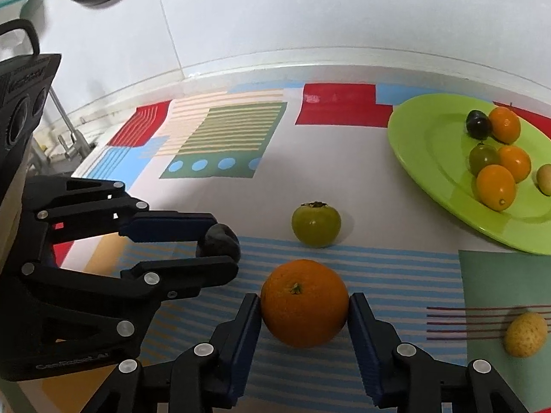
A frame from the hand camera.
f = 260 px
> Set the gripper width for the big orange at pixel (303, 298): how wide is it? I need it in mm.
Approx. 37 millimetres.
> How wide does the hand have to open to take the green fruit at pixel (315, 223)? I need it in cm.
Approx. 2.9 centimetres.
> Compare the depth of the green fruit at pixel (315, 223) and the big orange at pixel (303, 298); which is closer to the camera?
The big orange.
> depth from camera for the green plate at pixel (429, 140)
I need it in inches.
Approx. 8.3 inches.
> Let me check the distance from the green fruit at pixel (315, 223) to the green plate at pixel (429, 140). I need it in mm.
Approx. 146 millimetres.
